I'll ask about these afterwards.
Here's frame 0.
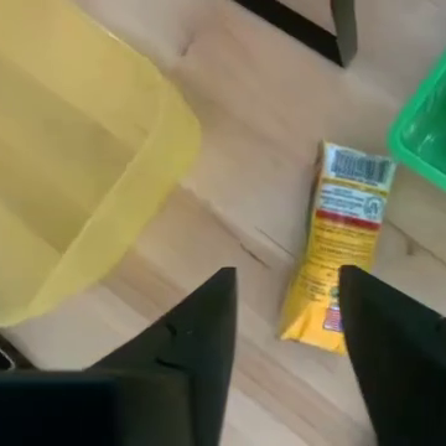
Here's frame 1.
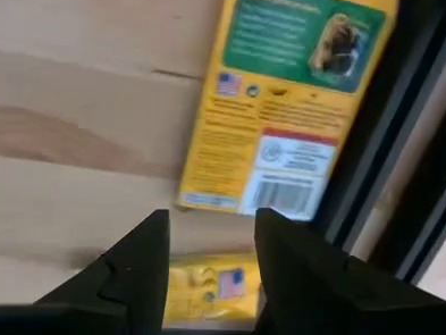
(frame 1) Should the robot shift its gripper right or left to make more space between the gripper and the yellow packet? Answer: left
